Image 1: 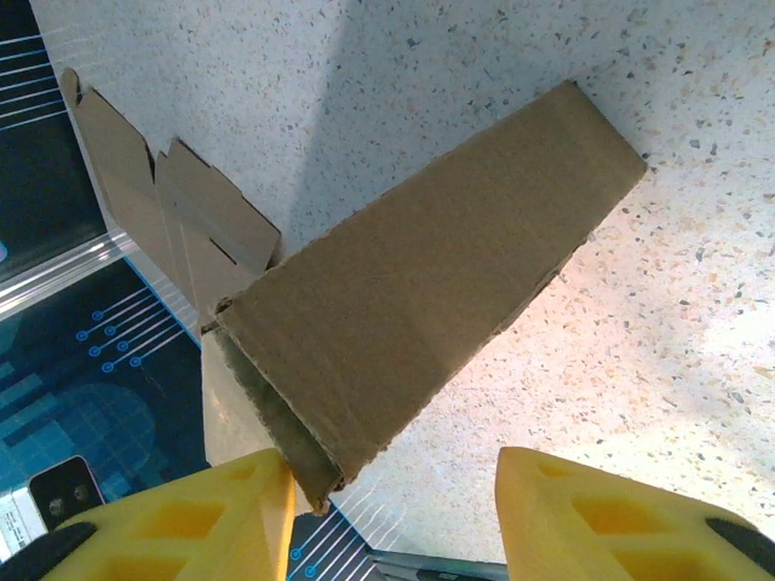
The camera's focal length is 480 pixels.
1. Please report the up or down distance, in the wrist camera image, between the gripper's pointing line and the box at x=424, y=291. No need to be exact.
up by 3 cm
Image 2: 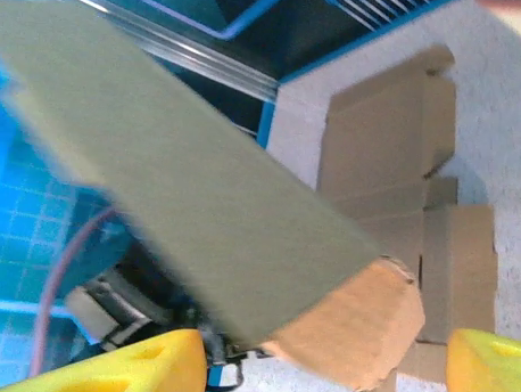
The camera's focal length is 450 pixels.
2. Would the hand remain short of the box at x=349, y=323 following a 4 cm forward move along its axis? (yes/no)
no
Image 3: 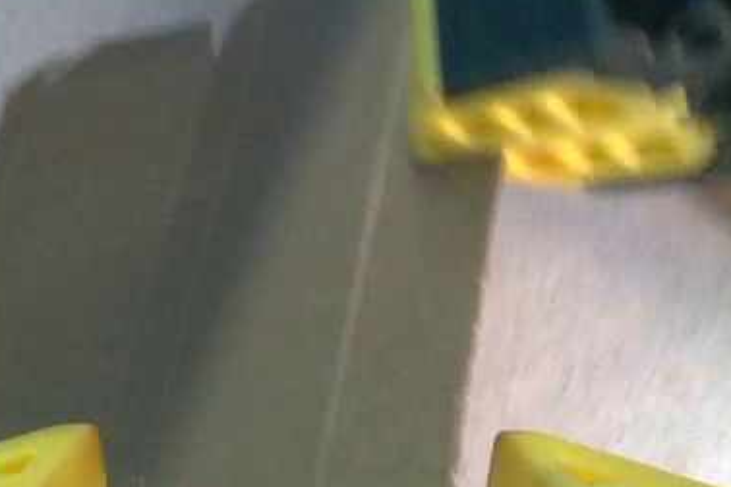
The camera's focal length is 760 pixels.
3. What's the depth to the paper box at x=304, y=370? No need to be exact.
17 cm
